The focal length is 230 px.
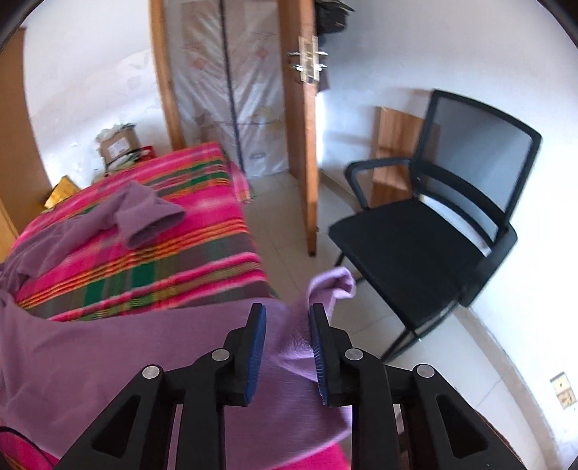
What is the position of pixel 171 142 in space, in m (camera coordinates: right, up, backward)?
(-0.724, 0.585, -1.244)

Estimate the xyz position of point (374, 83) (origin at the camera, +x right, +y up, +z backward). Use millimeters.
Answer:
(416, 756, -925)

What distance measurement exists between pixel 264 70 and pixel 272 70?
0.06 meters

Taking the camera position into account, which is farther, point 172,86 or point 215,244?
point 172,86

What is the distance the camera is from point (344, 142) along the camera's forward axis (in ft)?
4.46

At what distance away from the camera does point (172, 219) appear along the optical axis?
0.29m

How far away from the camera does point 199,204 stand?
0.32 metres

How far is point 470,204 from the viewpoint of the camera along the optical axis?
2.062 ft

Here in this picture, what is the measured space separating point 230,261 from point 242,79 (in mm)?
1676

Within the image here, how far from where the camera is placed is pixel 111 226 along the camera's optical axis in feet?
0.99

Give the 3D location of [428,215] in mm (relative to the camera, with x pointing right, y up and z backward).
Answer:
(539, 83, -790)

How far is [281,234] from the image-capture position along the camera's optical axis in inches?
53.98

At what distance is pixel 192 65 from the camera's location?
1.20 metres

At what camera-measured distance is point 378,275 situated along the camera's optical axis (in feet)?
1.97

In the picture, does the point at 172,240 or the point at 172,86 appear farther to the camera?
the point at 172,86

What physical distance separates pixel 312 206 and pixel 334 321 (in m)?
0.51

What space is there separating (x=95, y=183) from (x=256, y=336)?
731mm

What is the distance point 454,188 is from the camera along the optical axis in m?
0.65

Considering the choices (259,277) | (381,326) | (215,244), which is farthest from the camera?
(381,326)

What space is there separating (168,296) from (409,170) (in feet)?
2.91

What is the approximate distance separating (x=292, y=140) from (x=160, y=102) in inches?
38.76

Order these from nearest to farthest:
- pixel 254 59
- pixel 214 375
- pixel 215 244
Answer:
1. pixel 214 375
2. pixel 215 244
3. pixel 254 59
